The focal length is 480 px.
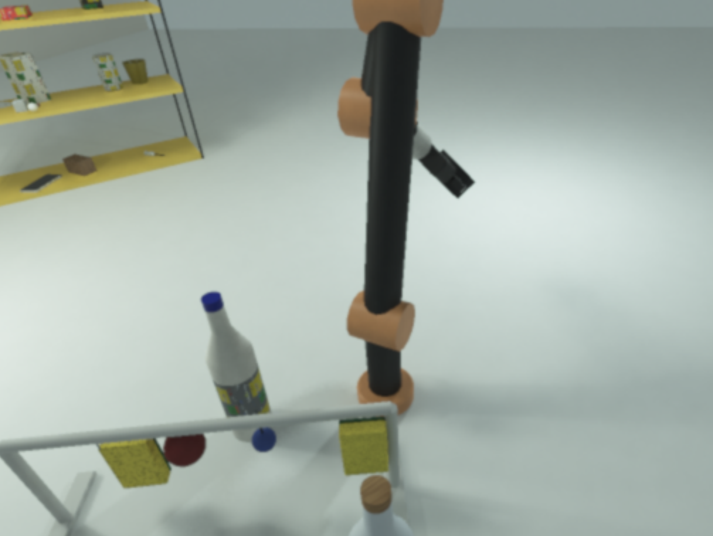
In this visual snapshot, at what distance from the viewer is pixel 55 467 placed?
0.85 m

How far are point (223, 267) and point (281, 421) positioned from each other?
0.77m

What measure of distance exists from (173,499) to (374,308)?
0.45 metres

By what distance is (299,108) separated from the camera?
2.48m

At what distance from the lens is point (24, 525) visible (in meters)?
0.77

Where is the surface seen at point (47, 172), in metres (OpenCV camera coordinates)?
(-1.201, -0.370, 1.942)

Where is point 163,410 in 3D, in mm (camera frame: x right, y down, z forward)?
(-370, 275, 932)

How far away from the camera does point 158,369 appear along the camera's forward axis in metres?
1.02

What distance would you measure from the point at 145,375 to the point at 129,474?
34.3cm

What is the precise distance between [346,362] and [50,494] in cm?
52.9

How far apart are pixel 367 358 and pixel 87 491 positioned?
506mm

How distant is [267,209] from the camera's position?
1591mm

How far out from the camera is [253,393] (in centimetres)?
79.9

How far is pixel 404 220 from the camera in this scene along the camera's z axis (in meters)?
0.71

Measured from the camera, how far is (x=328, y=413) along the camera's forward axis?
639 millimetres

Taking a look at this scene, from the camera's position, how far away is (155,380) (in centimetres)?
99.8

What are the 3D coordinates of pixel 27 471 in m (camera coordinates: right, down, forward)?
(-0.455, 0.283, 0.679)
